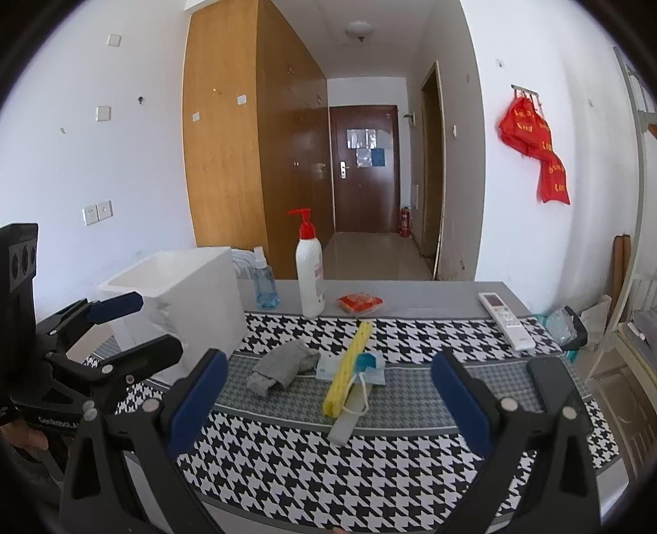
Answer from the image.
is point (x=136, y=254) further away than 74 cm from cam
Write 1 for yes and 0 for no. 1
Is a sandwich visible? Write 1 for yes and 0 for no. 0
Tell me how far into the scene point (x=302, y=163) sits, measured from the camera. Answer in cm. 221 cm.
